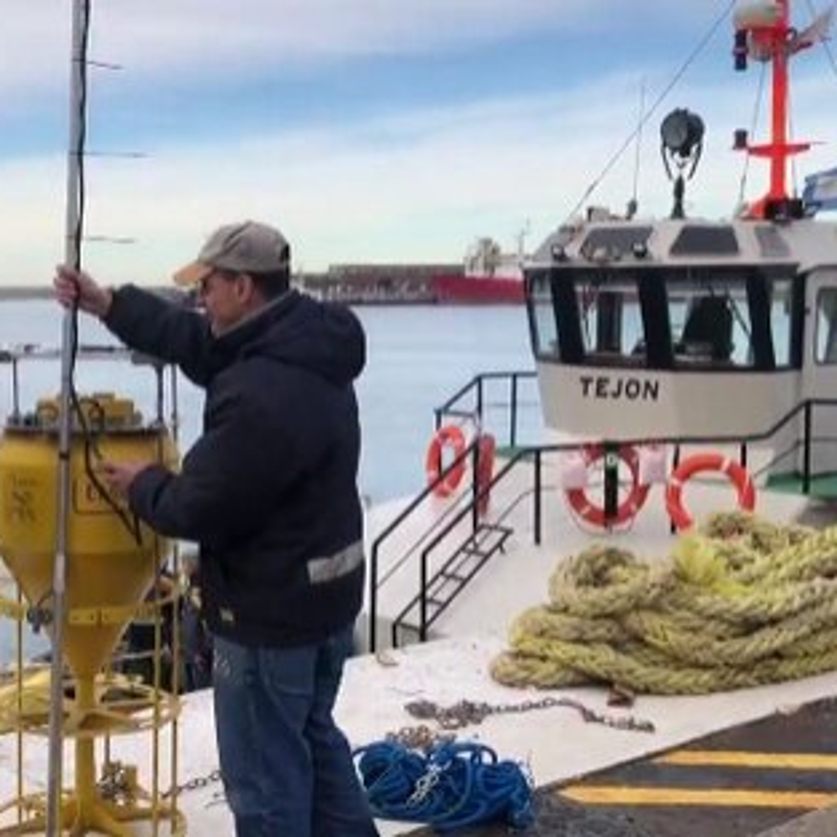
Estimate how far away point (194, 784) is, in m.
5.11
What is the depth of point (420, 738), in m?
5.56
